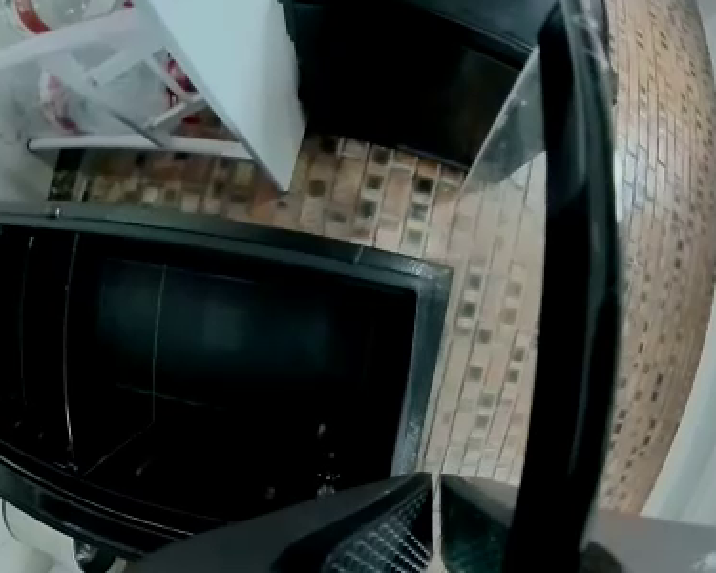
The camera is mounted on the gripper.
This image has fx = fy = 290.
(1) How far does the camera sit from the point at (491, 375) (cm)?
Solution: 69.7 centimeters
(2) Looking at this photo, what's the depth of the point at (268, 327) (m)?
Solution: 0.602 meters
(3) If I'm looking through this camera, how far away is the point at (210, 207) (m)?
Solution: 0.690 meters
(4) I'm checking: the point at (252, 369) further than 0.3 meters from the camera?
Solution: yes
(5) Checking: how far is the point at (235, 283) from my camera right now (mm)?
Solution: 603 millimeters
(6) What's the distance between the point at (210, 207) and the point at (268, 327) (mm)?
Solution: 330 millimeters
